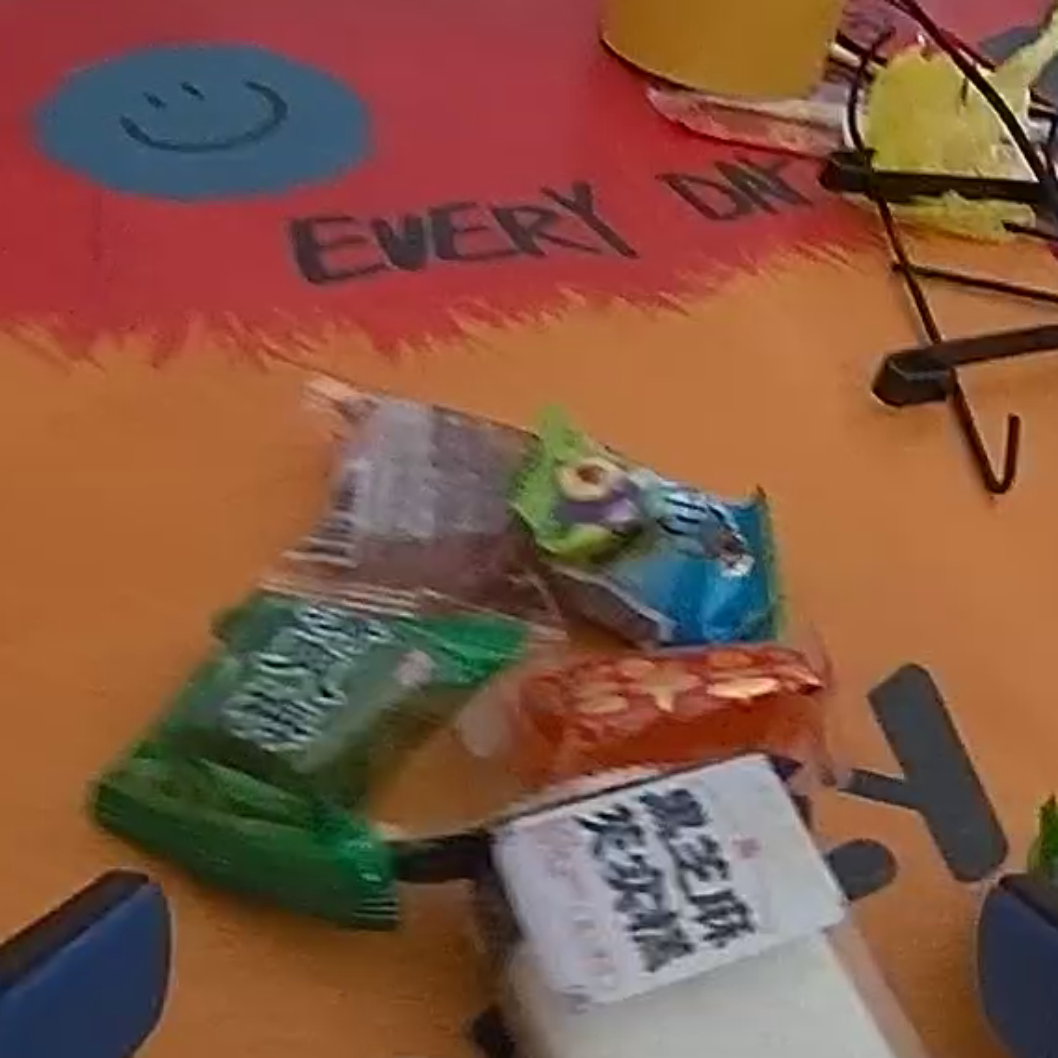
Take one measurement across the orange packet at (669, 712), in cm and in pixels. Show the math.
Actual size ≈ 5.3 cm
Edge pixels: (512, 725), (825, 701)
Size in the image = √((825 − 512)² + (725 − 701)²) = 314 px
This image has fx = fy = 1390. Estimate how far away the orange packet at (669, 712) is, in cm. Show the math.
Depth = focal length × actual size ÷ size in the image = 1390 × 5.3 ÷ 314 = 23.5 cm
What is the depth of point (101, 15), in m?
0.40
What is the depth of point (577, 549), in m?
0.24
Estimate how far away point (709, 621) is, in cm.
25.1
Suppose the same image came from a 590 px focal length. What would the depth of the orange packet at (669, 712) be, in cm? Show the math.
Depth = focal length × actual size ÷ size in the image = 590 × 5.3 ÷ 314 = 10.0 cm
